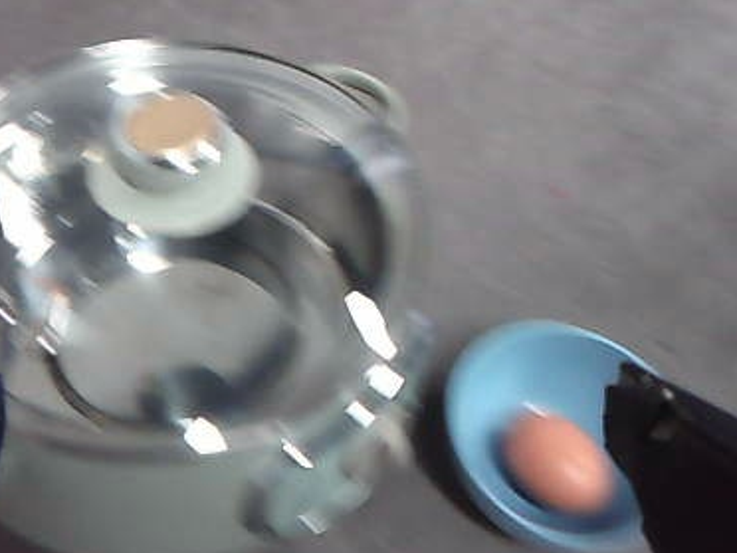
Is the brown egg past the 500 mm mark from the gripper's fingertips when measured in a straight line?
A: No
B: Yes
=> A
Without moving the bowl seen at (535, 363), would the gripper need to be moved left to get in line with it?
A: Yes
B: No
=> B
The lid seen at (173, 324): which way does the brown egg have to move to get there, right or left?
A: left
B: right
=> A
